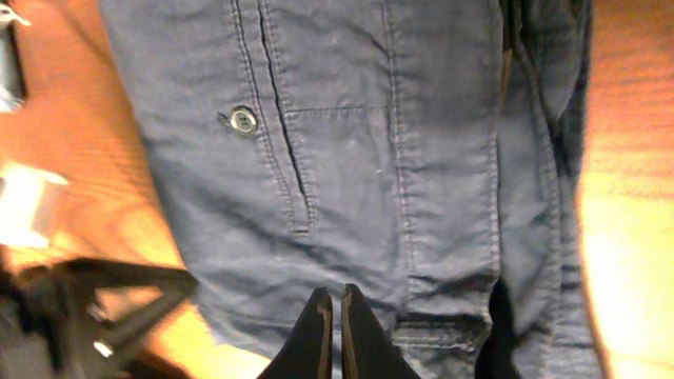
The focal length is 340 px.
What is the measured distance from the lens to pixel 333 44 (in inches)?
5.94

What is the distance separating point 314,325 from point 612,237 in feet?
0.485

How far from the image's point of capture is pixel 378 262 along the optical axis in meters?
0.193

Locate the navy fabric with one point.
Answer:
[337, 306]

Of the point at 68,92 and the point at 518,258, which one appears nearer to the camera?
the point at 518,258

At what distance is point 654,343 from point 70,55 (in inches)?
17.53

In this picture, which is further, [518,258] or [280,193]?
[280,193]

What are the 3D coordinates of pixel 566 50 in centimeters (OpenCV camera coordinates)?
(9.0, -5.3, 13.1)

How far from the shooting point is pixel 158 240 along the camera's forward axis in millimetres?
315

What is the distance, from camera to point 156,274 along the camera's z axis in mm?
226

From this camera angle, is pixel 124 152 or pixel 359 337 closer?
pixel 359 337

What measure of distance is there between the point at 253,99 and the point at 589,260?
0.178 m

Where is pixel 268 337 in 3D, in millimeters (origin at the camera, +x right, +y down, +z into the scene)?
(-49, 110, 251)

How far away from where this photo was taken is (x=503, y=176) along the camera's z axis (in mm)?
149

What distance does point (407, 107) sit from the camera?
150 mm

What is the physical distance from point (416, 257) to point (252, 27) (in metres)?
0.141

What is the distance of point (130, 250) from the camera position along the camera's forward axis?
34.4cm

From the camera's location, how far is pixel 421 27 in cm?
13.5
